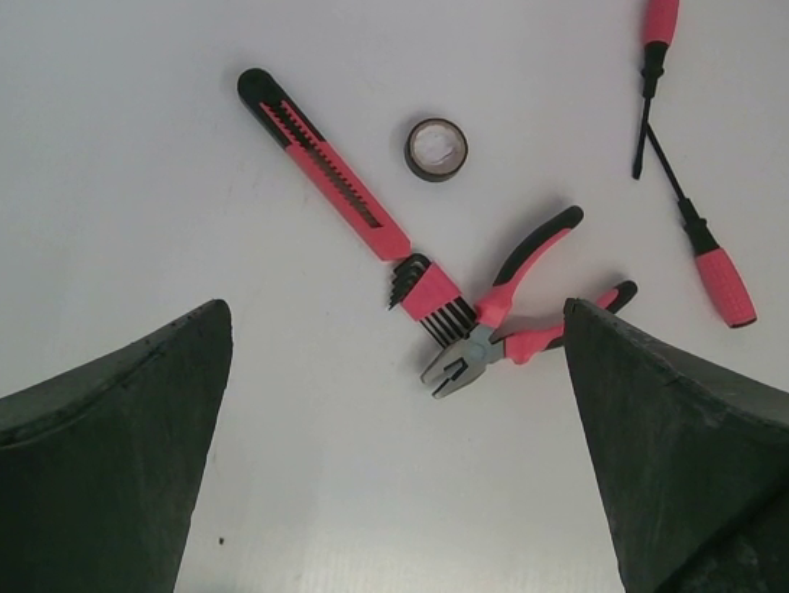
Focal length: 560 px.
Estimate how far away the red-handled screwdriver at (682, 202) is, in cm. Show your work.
Actual span ≈ 15.8 cm
Opposite edges: (645, 126), (744, 326)
Apparent span = √((744 − 645)² + (326 − 126)²) = 223 px
Depth = focal length × actual span ÷ apparent span = 560 × 15.8 ÷ 223 = 39.7 cm
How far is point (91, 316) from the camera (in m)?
0.335
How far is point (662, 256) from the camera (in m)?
0.401
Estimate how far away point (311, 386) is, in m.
0.347
